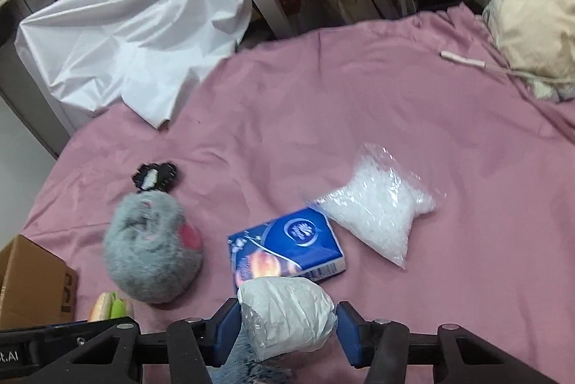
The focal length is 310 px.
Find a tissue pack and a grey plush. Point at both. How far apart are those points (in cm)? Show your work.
Tissue pack: pixel (292, 245), depth ~ 20.1 cm
Grey plush: pixel (148, 262), depth ~ 20.0 cm
Gap across the image ~ 10.0 cm
Depth gap = 20.1 - 20.0 = 0.1 cm
Straight-line distance = sqrt(gap across the image**2 + depth gap**2) = sqrt(10.0**2 + 0.1**2) = 10.0 cm
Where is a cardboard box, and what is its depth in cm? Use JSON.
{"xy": [24, 287], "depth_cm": 22.9}
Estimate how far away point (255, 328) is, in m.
0.126
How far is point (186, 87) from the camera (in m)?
0.427
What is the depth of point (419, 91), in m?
0.300
